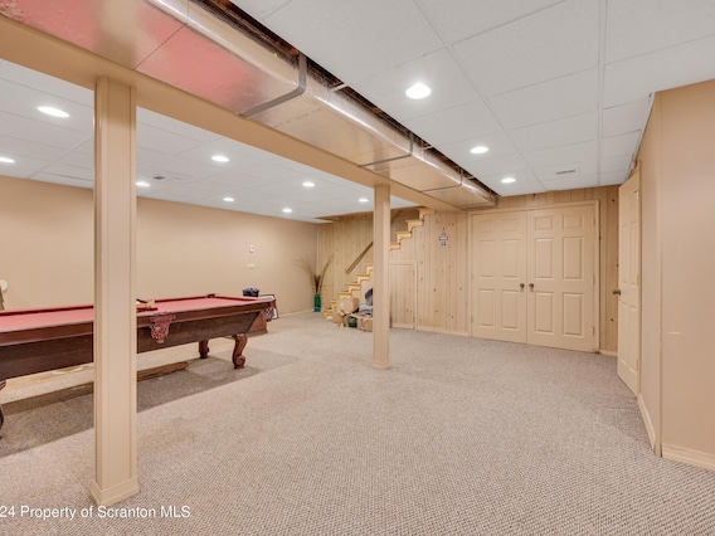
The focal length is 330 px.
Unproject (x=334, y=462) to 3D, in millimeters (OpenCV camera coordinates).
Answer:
(-149, 1296, 2201)

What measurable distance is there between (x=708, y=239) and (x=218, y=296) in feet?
17.5

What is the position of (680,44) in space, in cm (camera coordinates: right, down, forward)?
(173, -119, 167)

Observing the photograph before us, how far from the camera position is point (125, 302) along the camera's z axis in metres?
1.91

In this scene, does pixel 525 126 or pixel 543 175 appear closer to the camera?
pixel 525 126

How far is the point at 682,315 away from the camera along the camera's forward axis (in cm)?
213

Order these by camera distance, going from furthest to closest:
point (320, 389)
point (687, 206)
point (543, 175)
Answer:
point (543, 175)
point (320, 389)
point (687, 206)

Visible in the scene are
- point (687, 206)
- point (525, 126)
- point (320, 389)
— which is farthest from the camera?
point (320, 389)

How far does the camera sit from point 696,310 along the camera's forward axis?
2084 millimetres

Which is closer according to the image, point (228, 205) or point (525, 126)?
point (525, 126)

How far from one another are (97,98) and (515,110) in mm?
2716

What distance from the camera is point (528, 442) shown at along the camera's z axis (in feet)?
7.91

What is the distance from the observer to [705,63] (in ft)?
6.01

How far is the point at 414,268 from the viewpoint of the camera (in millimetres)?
6905

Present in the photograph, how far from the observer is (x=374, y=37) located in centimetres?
171

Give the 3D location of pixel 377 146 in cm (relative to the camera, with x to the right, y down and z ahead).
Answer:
(18, -106, 286)

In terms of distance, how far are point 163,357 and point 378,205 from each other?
3.64m

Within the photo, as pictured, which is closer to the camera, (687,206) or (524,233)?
(687,206)

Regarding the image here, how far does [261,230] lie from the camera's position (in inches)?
326

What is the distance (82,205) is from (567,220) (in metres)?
7.81

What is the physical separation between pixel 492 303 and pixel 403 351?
2002 millimetres

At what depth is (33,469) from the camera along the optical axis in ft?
7.27

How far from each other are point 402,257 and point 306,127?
16.2 feet
